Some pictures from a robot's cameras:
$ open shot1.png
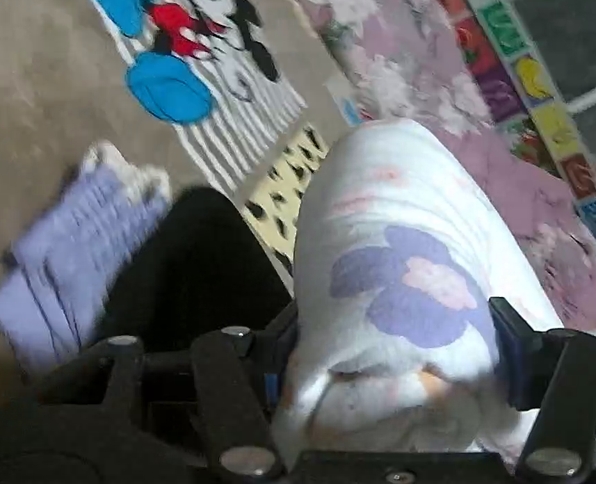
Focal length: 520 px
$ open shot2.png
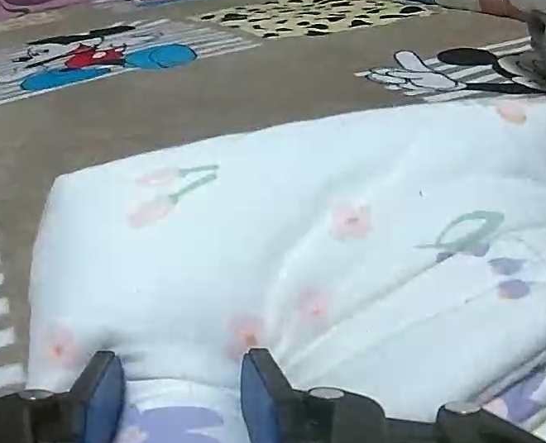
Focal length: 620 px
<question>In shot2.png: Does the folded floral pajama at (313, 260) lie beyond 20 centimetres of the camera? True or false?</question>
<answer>false</answer>
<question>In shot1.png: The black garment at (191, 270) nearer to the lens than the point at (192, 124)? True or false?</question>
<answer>true</answer>
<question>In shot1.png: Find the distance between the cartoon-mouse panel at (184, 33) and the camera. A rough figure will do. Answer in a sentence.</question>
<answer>From the lens, the cartoon-mouse panel at (184, 33) is about 50 centimetres away.</answer>
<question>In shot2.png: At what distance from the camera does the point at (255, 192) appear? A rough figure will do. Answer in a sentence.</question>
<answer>The point at (255, 192) has a depth from the camera of 16 centimetres.</answer>
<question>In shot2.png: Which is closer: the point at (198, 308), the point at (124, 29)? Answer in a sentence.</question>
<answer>Between the point at (124, 29) and the point at (198, 308), the nearer to the camera turns out to be the point at (198, 308).</answer>
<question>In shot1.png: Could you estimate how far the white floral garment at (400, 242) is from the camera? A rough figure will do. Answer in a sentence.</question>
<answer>The z-distance from the camera to the white floral garment at (400, 242) is 14 centimetres.</answer>
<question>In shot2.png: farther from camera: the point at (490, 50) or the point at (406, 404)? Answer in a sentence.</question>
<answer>For the point at (490, 50) versus the point at (406, 404), the deeper object is the point at (490, 50).</answer>
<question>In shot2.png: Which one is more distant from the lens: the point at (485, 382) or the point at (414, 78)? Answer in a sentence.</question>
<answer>Seen from the camera, of the point at (485, 382) and the point at (414, 78) the further one is the point at (414, 78).</answer>
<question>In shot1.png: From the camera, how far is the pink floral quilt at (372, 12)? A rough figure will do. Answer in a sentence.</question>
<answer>Seen from the camera, the pink floral quilt at (372, 12) lies at a depth of 102 centimetres.</answer>
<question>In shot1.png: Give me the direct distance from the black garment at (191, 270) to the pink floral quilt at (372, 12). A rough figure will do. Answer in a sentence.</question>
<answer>The real-world distance between the black garment at (191, 270) and the pink floral quilt at (372, 12) is approximately 93 centimetres.</answer>
